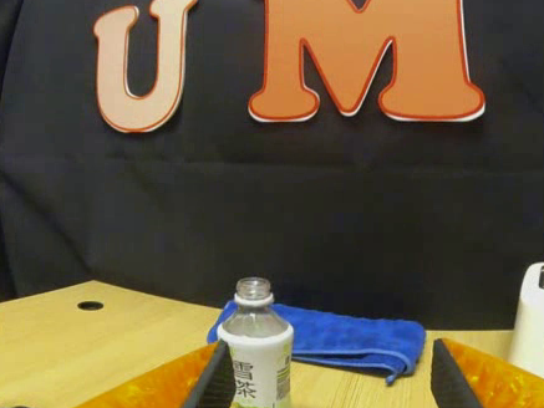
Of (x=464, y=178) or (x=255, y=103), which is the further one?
(x=255, y=103)

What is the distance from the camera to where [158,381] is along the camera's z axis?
117mm

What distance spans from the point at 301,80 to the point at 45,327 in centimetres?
59.7

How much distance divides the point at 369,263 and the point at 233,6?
1.596ft

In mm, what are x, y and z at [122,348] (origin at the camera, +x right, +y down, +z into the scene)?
(-221, 238, 515)

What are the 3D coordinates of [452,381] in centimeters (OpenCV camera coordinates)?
(5.6, 6.8, 10.9)

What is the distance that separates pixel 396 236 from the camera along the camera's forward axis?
514mm

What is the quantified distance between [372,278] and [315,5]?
0.446 metres

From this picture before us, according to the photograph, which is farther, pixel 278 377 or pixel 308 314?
pixel 308 314

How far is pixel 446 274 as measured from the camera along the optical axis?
49.8cm

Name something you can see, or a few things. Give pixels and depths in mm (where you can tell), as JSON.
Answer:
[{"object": "folded blue towel", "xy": [342, 336], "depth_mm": 508}, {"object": "water bottle", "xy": [258, 388]}]

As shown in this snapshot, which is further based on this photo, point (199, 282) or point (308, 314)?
point (199, 282)

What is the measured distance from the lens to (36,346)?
0.487 m

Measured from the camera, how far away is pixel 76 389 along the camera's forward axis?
395 mm

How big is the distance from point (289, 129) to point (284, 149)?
0.107 ft

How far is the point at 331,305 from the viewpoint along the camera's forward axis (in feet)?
1.920

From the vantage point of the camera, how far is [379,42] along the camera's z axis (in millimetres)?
460

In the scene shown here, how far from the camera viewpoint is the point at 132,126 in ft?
2.209
